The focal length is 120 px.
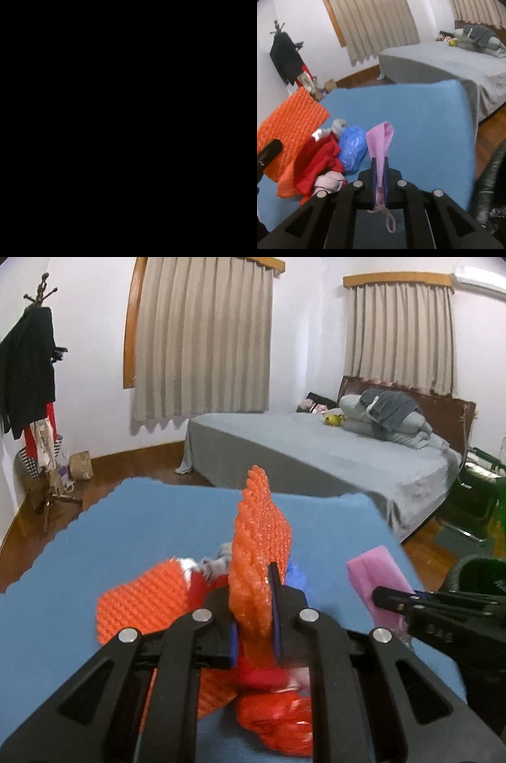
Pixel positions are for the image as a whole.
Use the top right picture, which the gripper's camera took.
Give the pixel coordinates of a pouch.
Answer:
[381, 145]

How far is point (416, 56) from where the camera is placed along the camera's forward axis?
909 millimetres

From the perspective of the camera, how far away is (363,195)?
0.194 feet

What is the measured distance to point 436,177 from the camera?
13.9 centimetres

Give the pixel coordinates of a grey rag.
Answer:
(339, 124)

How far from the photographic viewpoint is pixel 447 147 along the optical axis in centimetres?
16.8

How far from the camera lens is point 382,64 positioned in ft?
5.729

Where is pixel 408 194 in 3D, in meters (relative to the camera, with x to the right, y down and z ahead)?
(0.016, 0.041, 0.059)

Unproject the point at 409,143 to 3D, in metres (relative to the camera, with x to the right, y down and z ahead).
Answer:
(0.048, 0.033, 0.197)

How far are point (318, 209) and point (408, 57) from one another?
119.2 centimetres

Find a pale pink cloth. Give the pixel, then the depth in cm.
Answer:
[329,182], 13.7 cm

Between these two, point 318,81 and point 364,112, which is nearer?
point 364,112

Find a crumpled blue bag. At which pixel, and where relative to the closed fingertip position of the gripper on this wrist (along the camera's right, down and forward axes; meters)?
[352,147], offset (-0.044, -0.008, 0.049)

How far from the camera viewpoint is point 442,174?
0.453ft

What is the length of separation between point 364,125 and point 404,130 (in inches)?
3.82

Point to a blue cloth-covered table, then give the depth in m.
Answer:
(417,118), 0.237 m

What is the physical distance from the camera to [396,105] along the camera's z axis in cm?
29.4

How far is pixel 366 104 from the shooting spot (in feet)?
1.126

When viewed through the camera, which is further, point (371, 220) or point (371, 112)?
point (371, 112)

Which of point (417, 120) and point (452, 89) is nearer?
point (417, 120)

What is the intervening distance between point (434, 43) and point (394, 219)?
2353mm

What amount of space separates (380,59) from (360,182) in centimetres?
200.3
